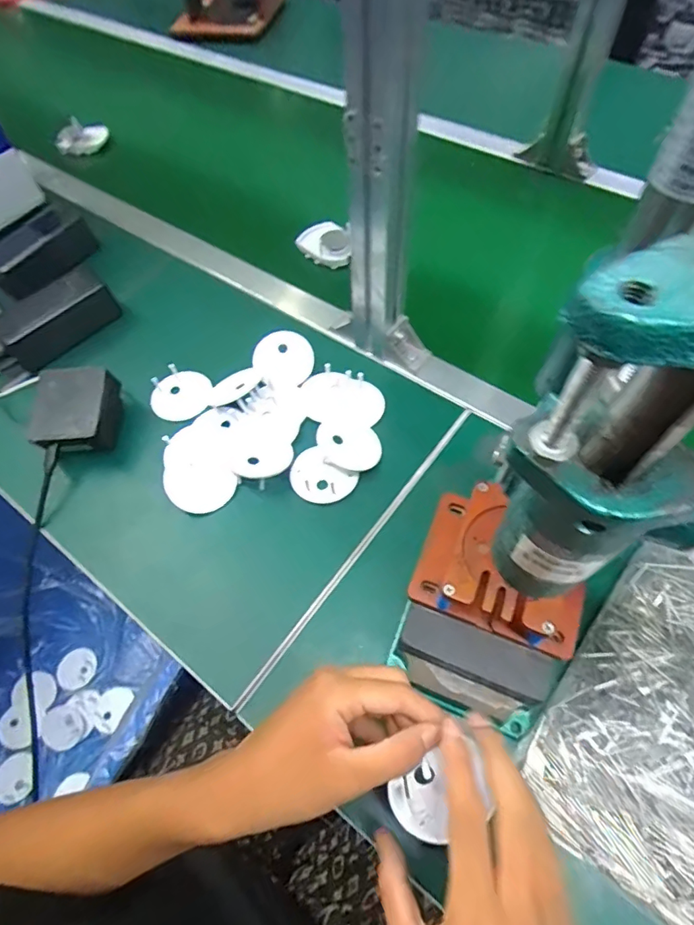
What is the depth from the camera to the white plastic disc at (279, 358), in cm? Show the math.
Edge pixels: (252, 358), (314, 358)
True span parallel to the image plane ≈ 6.7 cm
Apparent span = 314 - 252 = 62 px
Focal length ≈ 500 px
Depth = focal length * true span / apparent span = 500 * 6.7 / 62 = 54.0 cm
